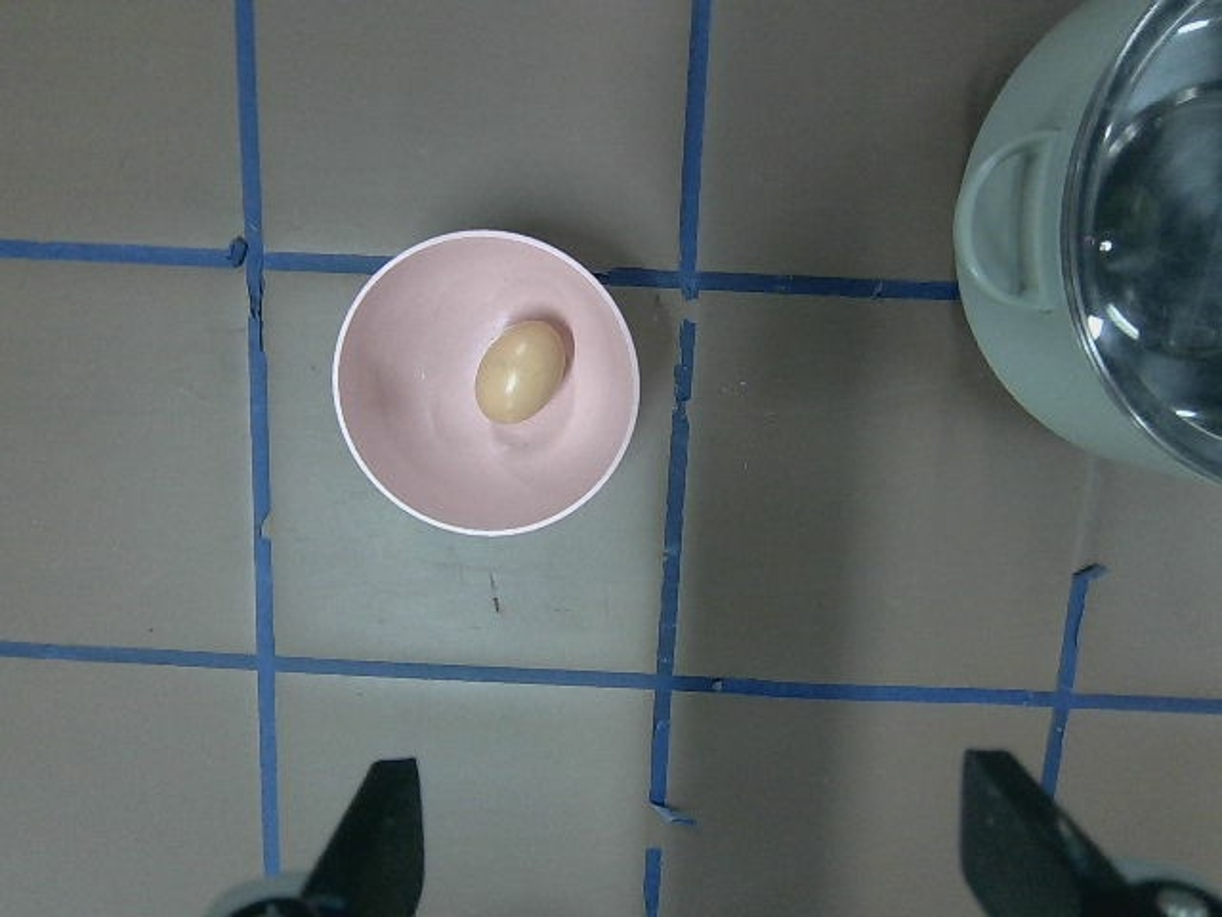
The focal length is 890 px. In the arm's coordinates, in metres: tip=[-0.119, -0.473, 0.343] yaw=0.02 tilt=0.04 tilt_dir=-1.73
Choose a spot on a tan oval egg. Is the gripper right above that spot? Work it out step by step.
Tan oval egg: at (520, 373)
Going straight down, the gripper lands at: (646, 470)
Error right in the picture: about -0.066 m
Error up in the picture: about 0.059 m
Picture right, in the arm's axes = (cos(yaw), sin(yaw)) = (cos(0.02), sin(0.02)) = (1.000, 0.020)
Picture up, in the arm's axes = (-sin(yaw), cos(yaw)) = (-0.020, 1.000)
Move = error right * picture right + error up * picture up = -0.066 * (1.000, 0.020) + 0.059 * (-0.020, 1.000) = (-0.067, 0.058) m
Goal = tip + move = (-0.119, -0.473) + (-0.067, 0.058) = (-0.186, -0.415) m
Distance to move = sqrt((-0.067)^2 + 0.058^2) = 0.089 m
Lined up (within 0.02 m)? 0.089 >= 0.02, so no
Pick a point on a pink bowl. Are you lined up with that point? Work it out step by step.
Pink bowl: at (472, 476)
Going straight down, the gripper lands at: (646, 470)
Error right in the picture: about -0.094 m
Error up in the picture: about 0.005 m
Picture right, in the arm's axes = (cos(yaw), sin(yaw)) = (cos(0.02), sin(0.02)) = (1.000, 0.020)
Picture up, in the arm's axes = (-sin(yaw), cos(yaw)) = (-0.020, 1.000)
Move = error right * picture right + error up * picture up = -0.094 * (1.000, 0.020) + 0.005 * (-0.020, 1.000) = (-0.094, 0.003) m
Goal = tip + move = (-0.119, -0.473) + (-0.094, 0.003) = (-0.213, -0.470) m
Distance to move = sqrt((-0.094)^2 + 0.003^2) = 0.094 m
Lined up (within 0.02 m)? 0.094 >= 0.02, so no
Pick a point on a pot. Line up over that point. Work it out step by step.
Pot: at (1089, 211)
Going straight down, the gripper lands at: (646, 470)
Error right in the picture: about 0.178 m
Error up in the picture: about 0.123 m
Picture right, in the arm's axes = (cos(yaw), sin(yaw)) = (cos(0.02), sin(0.02)) = (1.000, 0.020)
Picture up, in the arm's axes = (-sin(yaw), cos(yaw)) = (-0.020, 1.000)
Move = error right * picture right + error up * picture up = 0.178 * (1.000, 0.020) + 0.123 * (-0.020, 1.000) = (0.176, 0.127) m
Goal = tip + move = (-0.119, -0.473) + (0.176, 0.127) = (0.057, -0.346) m
Distance to move = sqrt(0.176^2 + 0.127^2) = 0.217 m
Lined up to begin with (within 0.02 m)? 0.217 >= 0.02, so no
